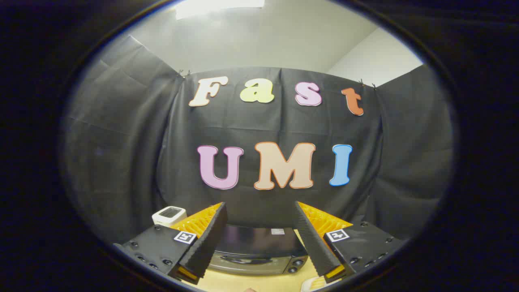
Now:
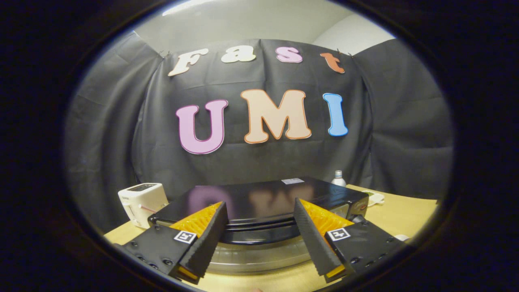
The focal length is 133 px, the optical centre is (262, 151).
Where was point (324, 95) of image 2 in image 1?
[334, 147]
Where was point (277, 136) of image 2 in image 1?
[282, 185]
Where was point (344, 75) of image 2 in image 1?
[361, 118]
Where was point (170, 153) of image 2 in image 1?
[192, 181]
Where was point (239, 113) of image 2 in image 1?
[253, 160]
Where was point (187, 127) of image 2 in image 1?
[207, 165]
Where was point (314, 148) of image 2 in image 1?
[313, 196]
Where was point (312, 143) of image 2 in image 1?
[312, 192]
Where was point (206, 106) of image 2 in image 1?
[224, 151]
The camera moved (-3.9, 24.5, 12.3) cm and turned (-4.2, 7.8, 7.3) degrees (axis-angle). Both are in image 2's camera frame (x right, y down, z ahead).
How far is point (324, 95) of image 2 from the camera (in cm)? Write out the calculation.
In image 1: (334, 147)
Lens distortion: too large to triangulate
Depth ≈ 68.9 cm
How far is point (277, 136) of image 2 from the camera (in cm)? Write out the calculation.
In image 1: (282, 185)
Lens distortion: too large to triangulate
Depth ≈ 64.9 cm
